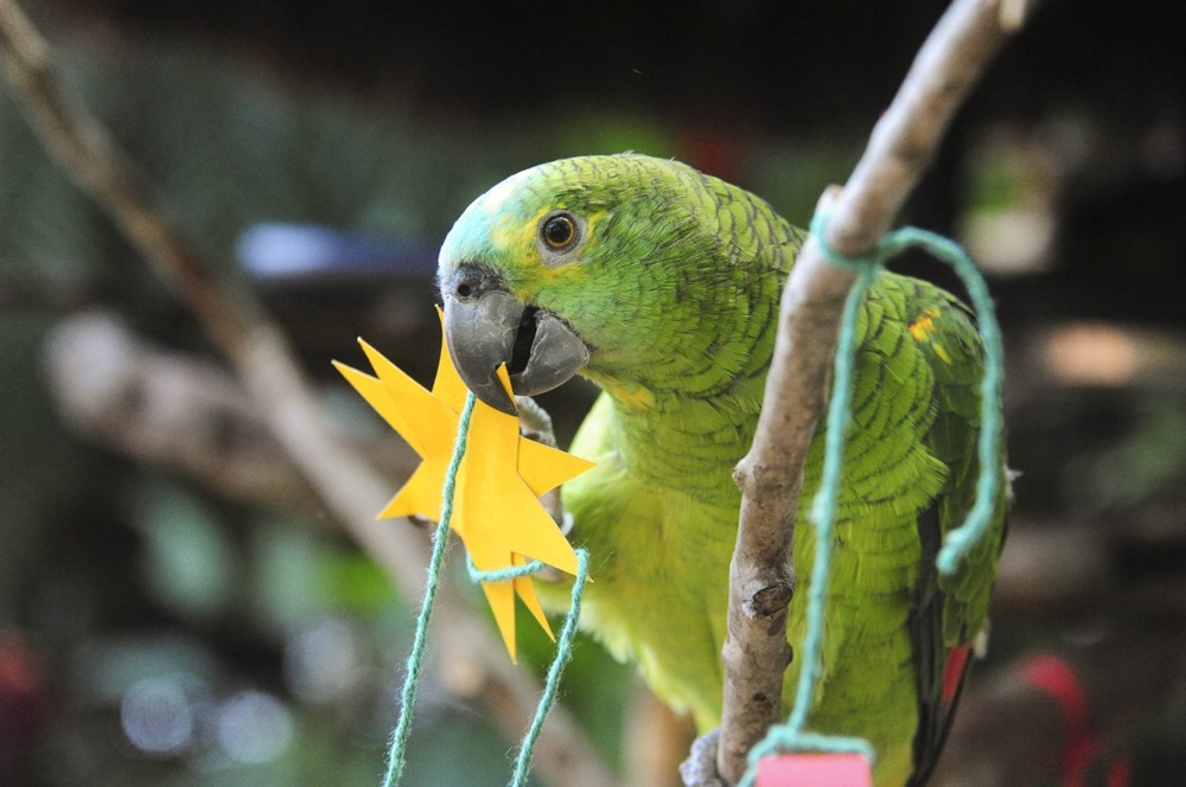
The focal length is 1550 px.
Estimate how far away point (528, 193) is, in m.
0.33
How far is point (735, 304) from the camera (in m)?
0.36
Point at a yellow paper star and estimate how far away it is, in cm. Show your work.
Pixel: (480, 477)
Edge pixels: (359, 339), (549, 635)
Size in pixels = sqrt((549 - 359)**2 + (635 - 339)**2) = 352 px
Actual size ~ 7.3 cm
Distance from the camera = focal length * actual size / size in pixels = 1550 * 7.3 / 352 = 32.1 cm
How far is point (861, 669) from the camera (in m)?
0.42
